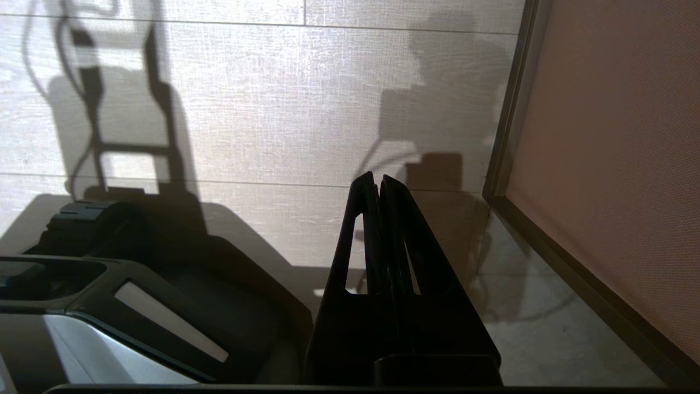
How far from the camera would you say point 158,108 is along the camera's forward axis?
0.446 meters

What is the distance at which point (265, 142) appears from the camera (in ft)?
1.513

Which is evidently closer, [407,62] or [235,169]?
[407,62]

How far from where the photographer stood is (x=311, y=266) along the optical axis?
531 millimetres

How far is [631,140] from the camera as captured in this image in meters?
0.253

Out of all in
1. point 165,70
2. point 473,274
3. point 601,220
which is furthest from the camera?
point 473,274

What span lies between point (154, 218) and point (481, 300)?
0.504 metres

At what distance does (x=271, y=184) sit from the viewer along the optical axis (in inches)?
19.01

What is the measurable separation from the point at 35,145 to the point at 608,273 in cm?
65.9

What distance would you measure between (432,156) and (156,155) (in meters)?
0.367

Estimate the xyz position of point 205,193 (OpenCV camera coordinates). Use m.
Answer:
(-0.203, -0.006, 0.489)

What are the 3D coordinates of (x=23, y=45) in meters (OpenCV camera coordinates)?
(-0.390, -0.182, 0.419)

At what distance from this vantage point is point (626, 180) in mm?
257

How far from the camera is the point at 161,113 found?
448 mm

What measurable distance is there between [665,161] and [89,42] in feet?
1.877

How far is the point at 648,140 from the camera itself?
0.785ft

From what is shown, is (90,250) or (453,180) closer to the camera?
(90,250)

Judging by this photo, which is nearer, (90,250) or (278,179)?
(90,250)

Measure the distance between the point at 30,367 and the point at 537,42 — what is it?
552mm

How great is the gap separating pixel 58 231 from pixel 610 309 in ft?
1.745

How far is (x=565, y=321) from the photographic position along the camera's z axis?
22.67 inches

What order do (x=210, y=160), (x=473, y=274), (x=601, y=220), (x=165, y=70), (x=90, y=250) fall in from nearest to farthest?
(x=601, y=220), (x=90, y=250), (x=165, y=70), (x=210, y=160), (x=473, y=274)

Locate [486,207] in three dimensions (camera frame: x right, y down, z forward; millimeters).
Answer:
(187, 13, 490)
